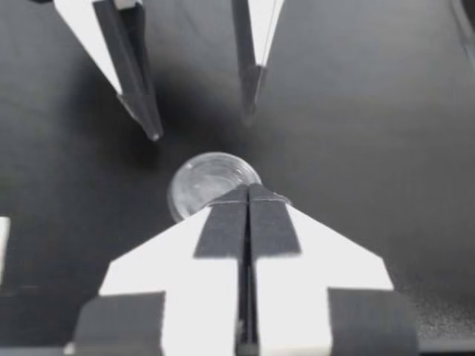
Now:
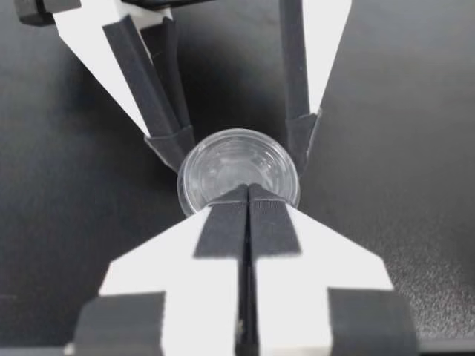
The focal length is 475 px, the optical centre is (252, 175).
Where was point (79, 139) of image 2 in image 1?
[89, 165]
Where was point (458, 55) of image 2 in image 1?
[394, 99]
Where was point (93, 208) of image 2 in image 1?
[100, 218]
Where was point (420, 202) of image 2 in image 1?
[362, 214]
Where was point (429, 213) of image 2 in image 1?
[369, 223]
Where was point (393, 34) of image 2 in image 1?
[341, 82]
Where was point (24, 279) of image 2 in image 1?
[45, 273]
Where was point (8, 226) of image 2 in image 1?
[33, 232]
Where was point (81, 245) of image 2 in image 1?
[90, 247]
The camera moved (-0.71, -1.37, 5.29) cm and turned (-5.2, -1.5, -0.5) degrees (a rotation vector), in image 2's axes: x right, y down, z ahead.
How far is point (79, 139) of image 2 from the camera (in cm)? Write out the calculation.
In image 1: (89, 165)
Lens distortion: small
Corrected for the turn = (89, 165) rotated by (5.2, 1.5, 0.5) degrees = (102, 121)
Disparity in x = 102 - 79 = 23 px
Pixels from centre = 102 - 252 = -150 px
Depth = (focal length × move right - pixels from centre × move ahead) / disparity = (475 × (-0.71) - (-150) × 5.29) / 23 = (-337.25 - (-793.5)) / 23 = 456.25 / 23 = 19.8 cm
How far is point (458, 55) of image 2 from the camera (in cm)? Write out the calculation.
In image 1: (394, 99)
Lens distortion: small
Corrected for the turn = (394, 99) rotated by (5.2, 1.5, 0.5) degrees = (411, 55)
Disparity in x = 411 - 458 = -47 px
Pixels from centre = 411 - 252 = 159 px
Depth = (focal length × move right - pixels from centre × move ahead) / disparity = (475 × (-0.71) - 159 × 5.29) / (-47) = (-337.25 - 841.11) / (-47) = -1178.36 / (-47) = 25.1 cm
